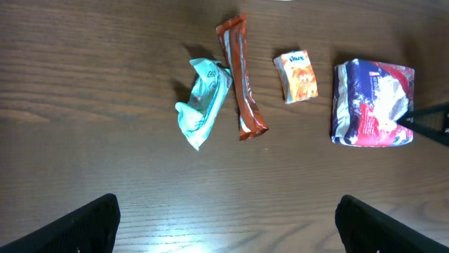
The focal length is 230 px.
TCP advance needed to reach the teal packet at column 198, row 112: 189 millimetres
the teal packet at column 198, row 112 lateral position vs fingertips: Left 33 millimetres
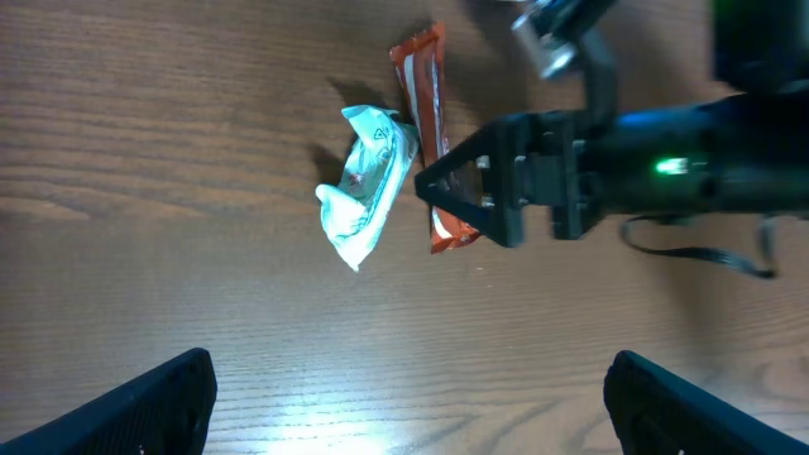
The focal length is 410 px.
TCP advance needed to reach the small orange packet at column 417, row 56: 272 millimetres
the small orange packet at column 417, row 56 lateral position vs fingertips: Right 8 millimetres
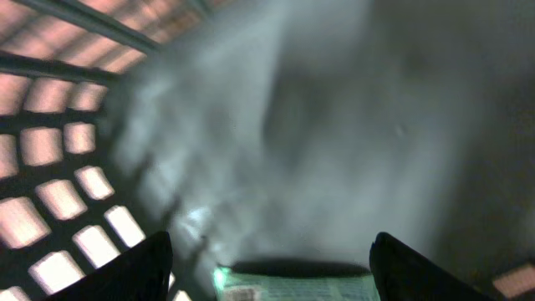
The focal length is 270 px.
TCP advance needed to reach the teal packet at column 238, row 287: 54 millimetres
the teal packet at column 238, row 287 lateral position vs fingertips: Left 20 millimetres
